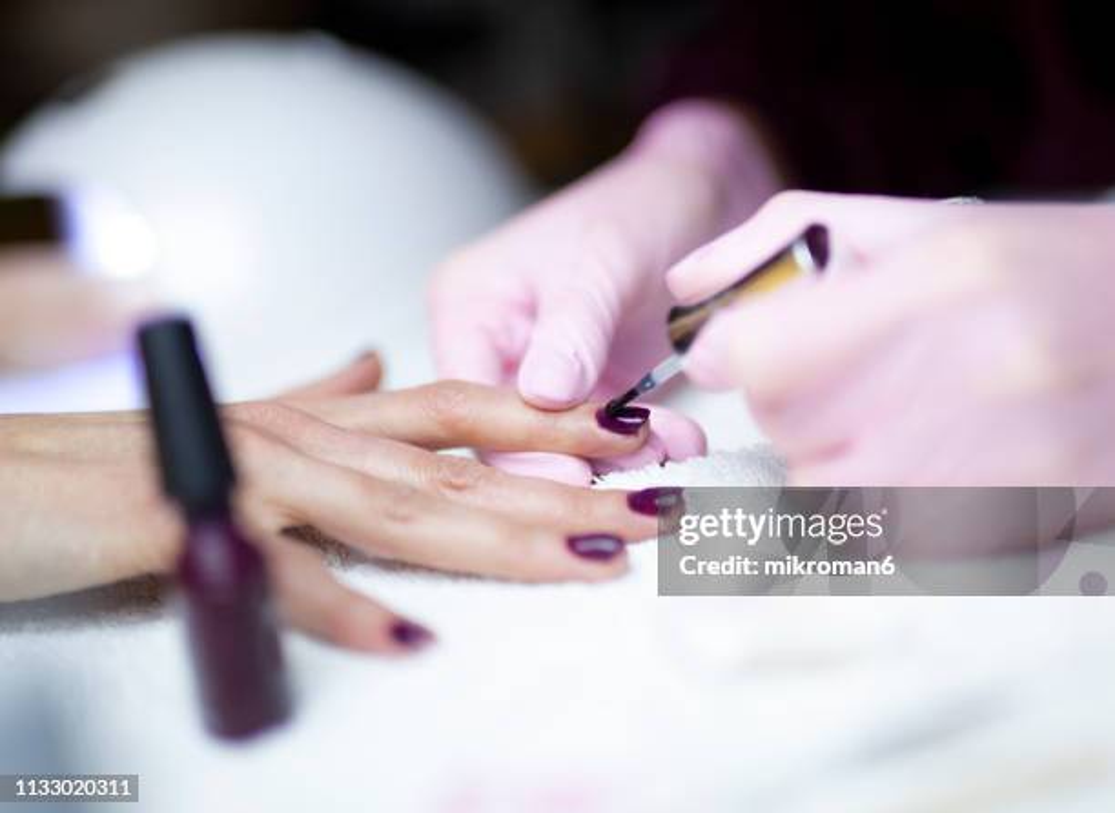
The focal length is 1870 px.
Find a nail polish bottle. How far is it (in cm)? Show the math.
Location: (212, 544)
Opposite edges: (164, 321), (255, 733)
Size in the image = sqrt((255 - 164)^2 + (733 - 321)^2) = 422 px
Actual size ≈ 10.9 cm
Depth = focal length * actual size / size in the image = 1870 * 10.9 / 422 = 48.3 cm
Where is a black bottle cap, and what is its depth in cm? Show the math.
Location: (184, 420)
Opposite edges: (161, 319), (206, 513)
Size in the image = sqrt((206 - 161)^2 + (513 - 319)^2) = 199 px
Actual size ≈ 5.2 cm
Depth = focal length * actual size / size in the image = 1870 * 5.2 / 199 = 48.9 cm
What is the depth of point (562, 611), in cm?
53.7
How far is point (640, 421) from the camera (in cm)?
60.7
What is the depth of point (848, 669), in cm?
50.2
